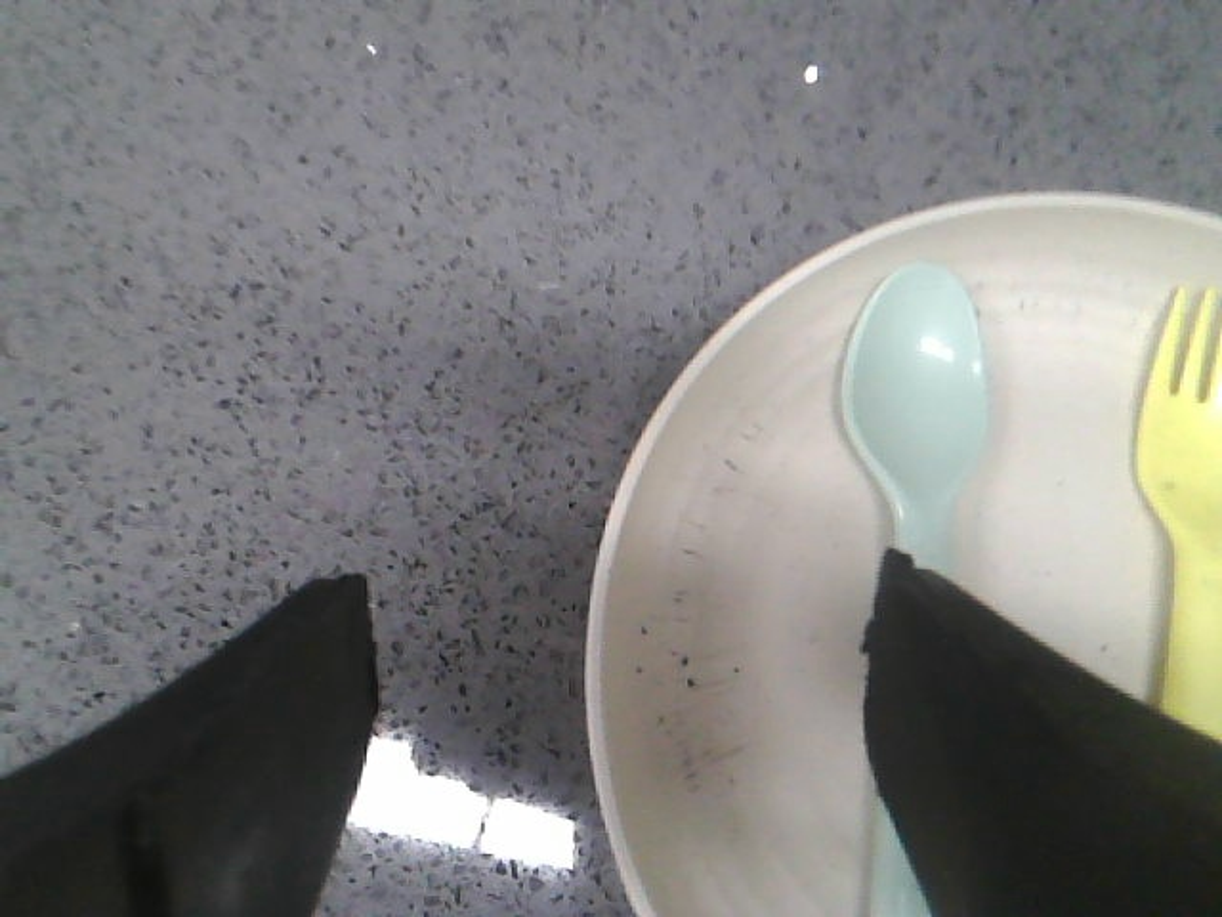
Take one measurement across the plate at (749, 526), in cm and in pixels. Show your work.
True span ~ 12.5 cm
Edge pixels: (612, 509), (1163, 605)
Apparent span = sqrt((1163 - 612)**2 + (605 - 509)**2) = 559 px
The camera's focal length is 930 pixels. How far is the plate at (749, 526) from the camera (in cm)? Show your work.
Depth = focal length * true span / apparent span = 930 * 12.5 / 559 = 20.8 cm
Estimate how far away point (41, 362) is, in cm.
22.5
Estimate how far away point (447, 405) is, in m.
0.22
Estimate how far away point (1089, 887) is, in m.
0.07
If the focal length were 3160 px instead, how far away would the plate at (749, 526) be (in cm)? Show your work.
Depth = focal length * true span / apparent span = 3160 * 12.5 / 559 = 70.7 cm
